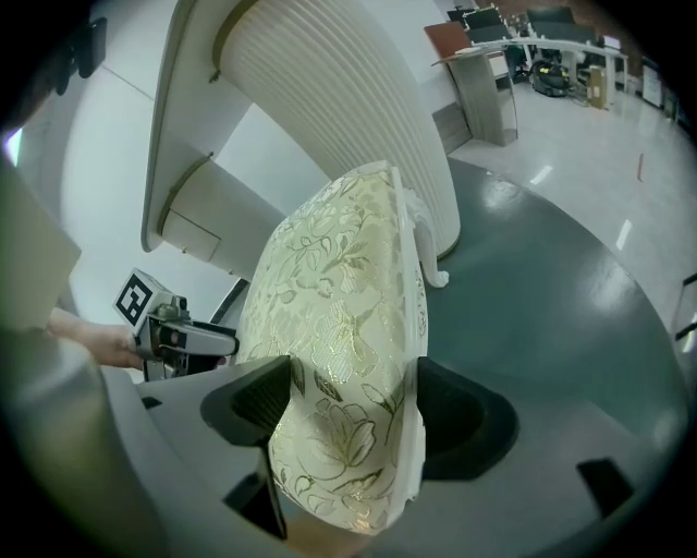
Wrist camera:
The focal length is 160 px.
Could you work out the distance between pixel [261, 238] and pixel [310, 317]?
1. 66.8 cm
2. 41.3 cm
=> 1.
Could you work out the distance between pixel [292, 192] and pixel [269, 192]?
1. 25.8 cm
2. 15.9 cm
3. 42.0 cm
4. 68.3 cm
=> 2.
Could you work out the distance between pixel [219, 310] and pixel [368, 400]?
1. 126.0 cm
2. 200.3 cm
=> 2.
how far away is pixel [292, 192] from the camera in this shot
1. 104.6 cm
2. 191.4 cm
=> 1.
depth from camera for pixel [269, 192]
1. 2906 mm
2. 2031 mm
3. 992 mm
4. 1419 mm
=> 3.
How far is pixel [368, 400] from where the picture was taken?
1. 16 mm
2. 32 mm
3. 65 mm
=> 3.
